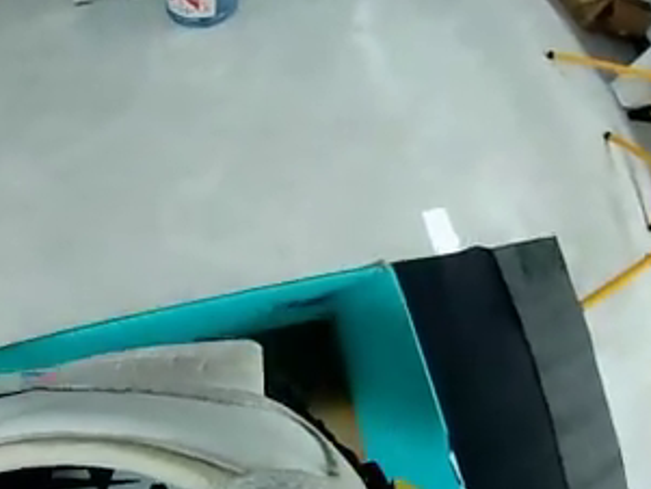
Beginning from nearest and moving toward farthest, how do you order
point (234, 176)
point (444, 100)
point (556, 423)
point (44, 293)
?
point (556, 423), point (44, 293), point (234, 176), point (444, 100)

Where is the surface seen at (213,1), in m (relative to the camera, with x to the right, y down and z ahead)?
(-0.404, -0.866, 1.406)

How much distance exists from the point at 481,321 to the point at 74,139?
130.0 centimetres

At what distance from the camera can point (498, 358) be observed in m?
0.42

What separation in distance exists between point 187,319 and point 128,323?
0.113 ft

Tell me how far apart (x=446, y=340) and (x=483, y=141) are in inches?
51.73

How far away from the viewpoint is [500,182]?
4.931 feet

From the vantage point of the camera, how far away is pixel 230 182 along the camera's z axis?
4.206 feet

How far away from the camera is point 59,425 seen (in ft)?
0.22

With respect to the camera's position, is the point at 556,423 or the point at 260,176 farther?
the point at 260,176

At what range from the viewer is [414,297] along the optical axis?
42.7 cm

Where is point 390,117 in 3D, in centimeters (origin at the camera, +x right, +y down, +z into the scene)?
(21.2, -43.4, 149.7)

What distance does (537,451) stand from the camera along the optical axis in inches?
15.48

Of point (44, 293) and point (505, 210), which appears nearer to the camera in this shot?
point (44, 293)

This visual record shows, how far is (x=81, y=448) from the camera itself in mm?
65

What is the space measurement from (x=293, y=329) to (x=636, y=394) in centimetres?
157.9

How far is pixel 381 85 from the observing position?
5.080 ft

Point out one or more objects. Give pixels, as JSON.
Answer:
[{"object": "teal shoebox", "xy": [290, 314]}]
